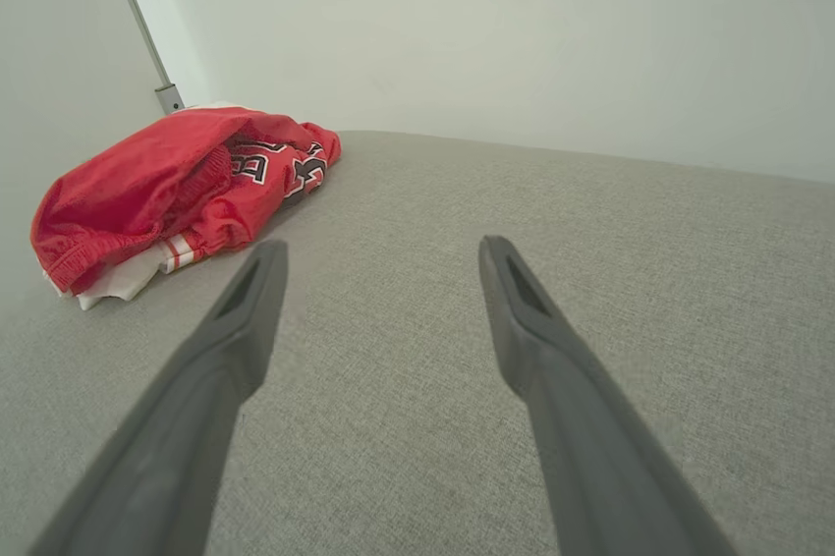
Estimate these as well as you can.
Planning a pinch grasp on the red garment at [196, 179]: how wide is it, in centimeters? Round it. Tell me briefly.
The red garment at [196, 179] has a width of 11 cm.
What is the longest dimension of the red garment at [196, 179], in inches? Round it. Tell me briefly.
Judging from the image, the red garment at [196, 179] is about 11 in long.
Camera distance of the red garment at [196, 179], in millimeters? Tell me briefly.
The depth of the red garment at [196, 179] is 362 mm.
